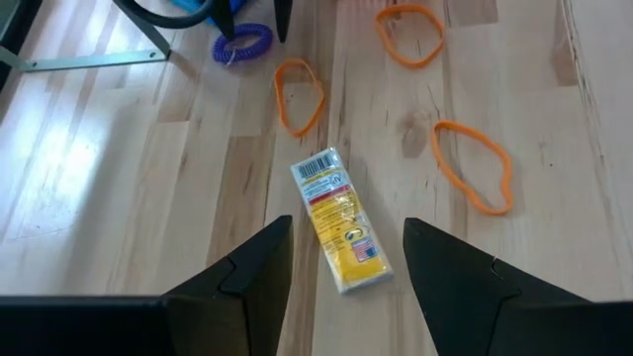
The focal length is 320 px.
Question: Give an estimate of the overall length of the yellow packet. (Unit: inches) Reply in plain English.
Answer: It's about 3.7 in long.

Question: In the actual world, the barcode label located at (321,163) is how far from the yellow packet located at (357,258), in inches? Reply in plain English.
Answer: Somewhere around 2.8 in.

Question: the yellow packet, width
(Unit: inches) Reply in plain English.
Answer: I'd say 1.4 in.

